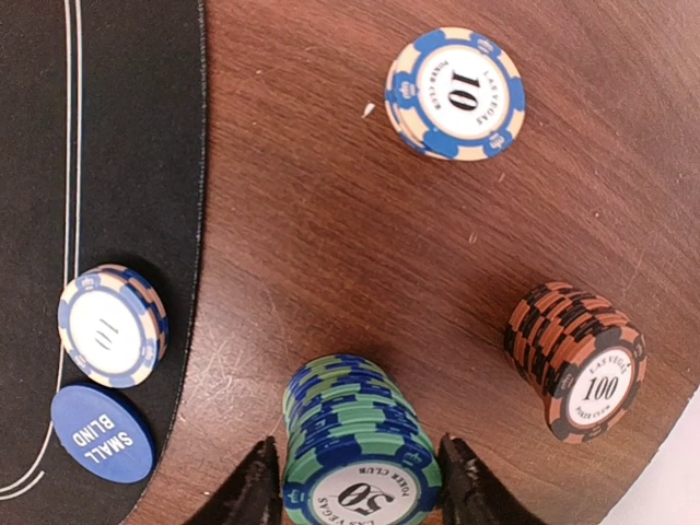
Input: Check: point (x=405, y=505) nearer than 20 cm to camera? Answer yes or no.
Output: yes
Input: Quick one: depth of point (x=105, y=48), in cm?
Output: I'd say 9.1 cm.
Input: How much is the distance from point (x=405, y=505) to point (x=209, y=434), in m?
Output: It comes to 0.081 m.
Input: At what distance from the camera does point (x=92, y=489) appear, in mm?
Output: I'd estimate 120 mm.
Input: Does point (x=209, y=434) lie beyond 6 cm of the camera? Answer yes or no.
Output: yes
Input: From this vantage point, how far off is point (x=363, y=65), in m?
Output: Roughly 0.105 m.
